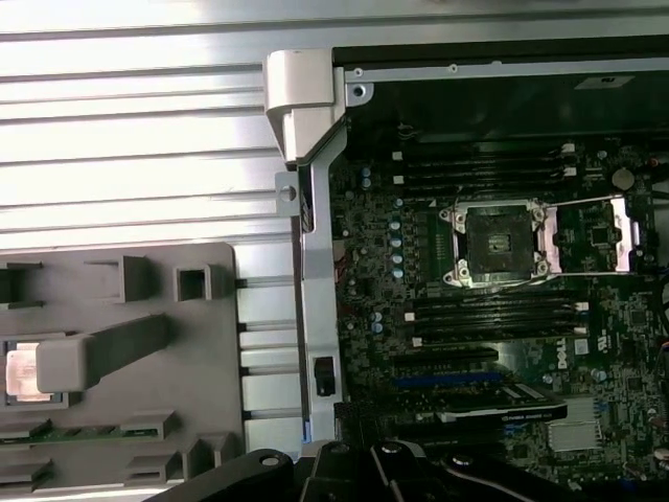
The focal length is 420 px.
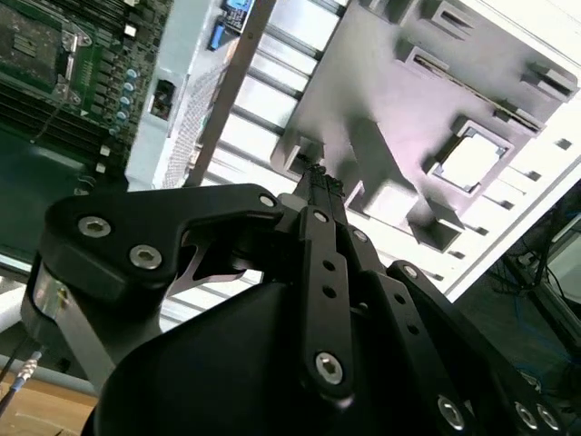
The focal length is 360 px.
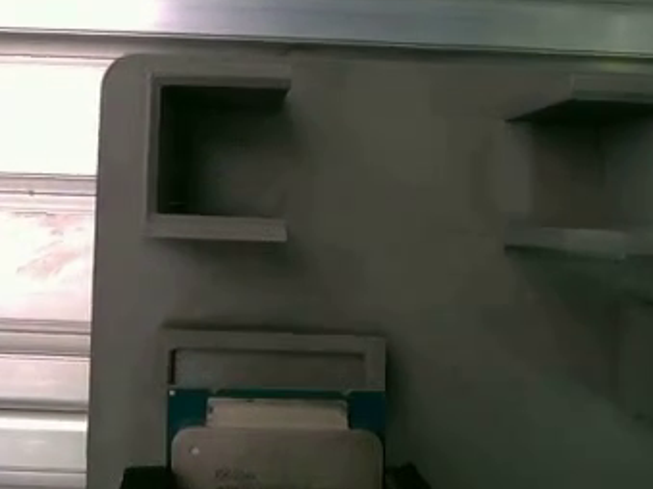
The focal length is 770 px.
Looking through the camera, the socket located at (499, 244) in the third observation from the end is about 36.0 cm away.
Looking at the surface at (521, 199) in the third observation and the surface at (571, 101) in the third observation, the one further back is the surface at (521, 199) in the third observation.
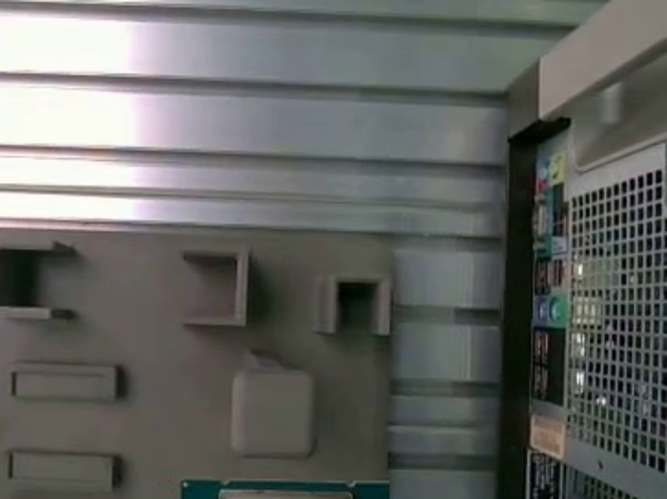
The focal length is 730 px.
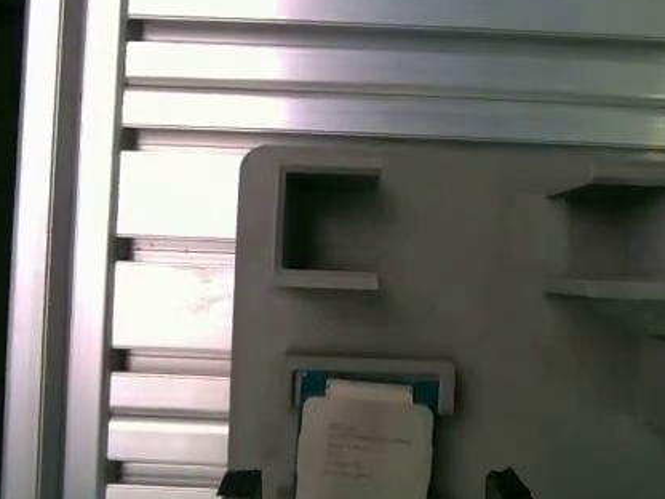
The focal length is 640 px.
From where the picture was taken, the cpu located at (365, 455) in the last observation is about 20.5 cm away.
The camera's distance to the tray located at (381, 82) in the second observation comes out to 32.8 cm.
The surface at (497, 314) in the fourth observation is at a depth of 40.9 cm.
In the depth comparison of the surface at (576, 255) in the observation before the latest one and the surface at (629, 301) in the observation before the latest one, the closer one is the surface at (629, 301) in the observation before the latest one.
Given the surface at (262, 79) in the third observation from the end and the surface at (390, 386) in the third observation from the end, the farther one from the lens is the surface at (390, 386) in the third observation from the end.
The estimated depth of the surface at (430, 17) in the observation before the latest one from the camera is 41.7 cm.
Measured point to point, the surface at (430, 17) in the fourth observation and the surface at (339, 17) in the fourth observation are 5.0 cm apart.
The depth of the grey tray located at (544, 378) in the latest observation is 22.1 cm.
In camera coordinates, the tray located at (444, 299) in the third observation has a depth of 21.0 cm.
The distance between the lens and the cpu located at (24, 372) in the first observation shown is 35.0 cm.
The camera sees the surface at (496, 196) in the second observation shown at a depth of 39.2 cm.
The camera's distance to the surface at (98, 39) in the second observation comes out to 30.4 cm.
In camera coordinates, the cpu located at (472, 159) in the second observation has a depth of 34.6 cm.
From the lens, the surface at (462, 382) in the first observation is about 34.3 cm away.
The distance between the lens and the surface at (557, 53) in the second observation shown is 31.0 cm.
